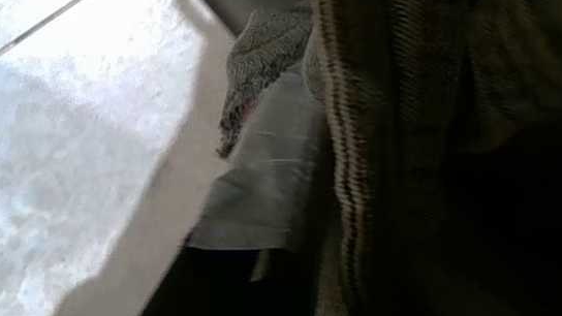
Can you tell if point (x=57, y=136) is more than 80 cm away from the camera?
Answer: no
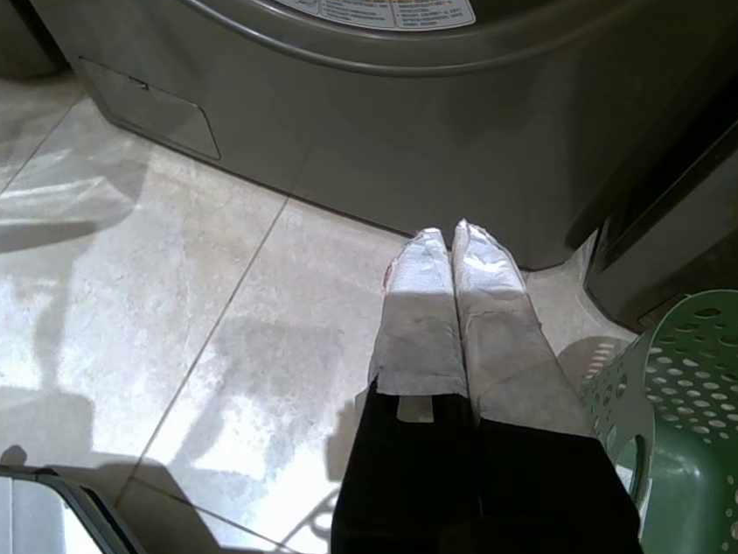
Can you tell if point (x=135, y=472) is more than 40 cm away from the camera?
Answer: yes
